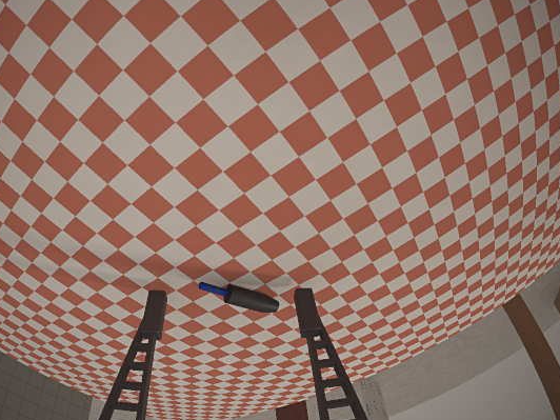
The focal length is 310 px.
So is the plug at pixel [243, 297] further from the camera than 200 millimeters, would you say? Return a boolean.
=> false
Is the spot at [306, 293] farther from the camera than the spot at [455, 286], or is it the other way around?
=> the spot at [455, 286]
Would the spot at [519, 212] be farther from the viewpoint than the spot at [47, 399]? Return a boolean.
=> false
